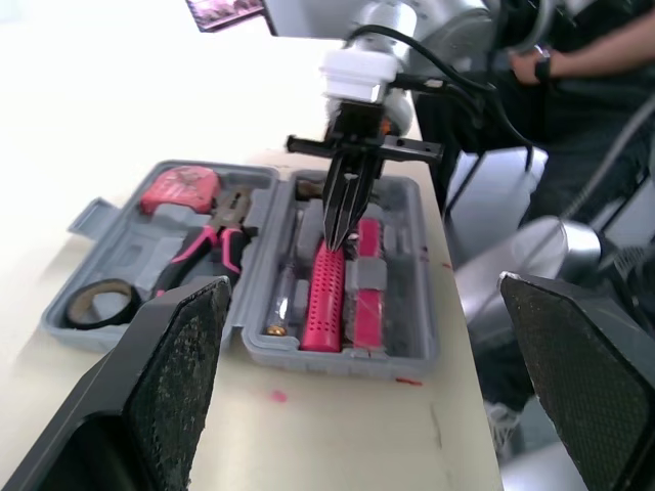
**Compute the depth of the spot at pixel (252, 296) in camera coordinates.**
260 mm.

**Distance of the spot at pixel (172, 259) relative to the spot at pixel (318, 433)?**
157 mm.

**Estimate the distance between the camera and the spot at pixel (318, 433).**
215 mm.

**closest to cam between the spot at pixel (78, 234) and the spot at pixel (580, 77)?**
The spot at pixel (78, 234).

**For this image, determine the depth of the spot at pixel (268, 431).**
214 mm.

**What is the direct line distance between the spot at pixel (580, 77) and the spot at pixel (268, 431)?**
975 mm.

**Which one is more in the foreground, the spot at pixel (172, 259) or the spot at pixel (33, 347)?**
The spot at pixel (33, 347).

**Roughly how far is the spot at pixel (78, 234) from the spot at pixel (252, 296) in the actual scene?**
150 mm.

